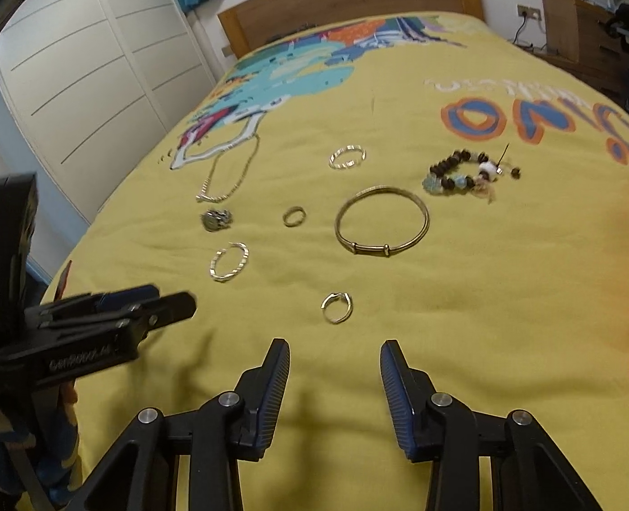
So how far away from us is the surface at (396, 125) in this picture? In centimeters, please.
About 27.8cm.
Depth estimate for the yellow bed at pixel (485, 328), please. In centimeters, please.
Around 12.3cm.
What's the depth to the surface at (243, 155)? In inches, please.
That's 14.3in.
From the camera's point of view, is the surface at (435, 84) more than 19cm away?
Yep
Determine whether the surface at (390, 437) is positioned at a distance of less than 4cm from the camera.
Nope
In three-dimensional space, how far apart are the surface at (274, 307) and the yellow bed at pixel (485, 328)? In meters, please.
That's roughly 0.131m.
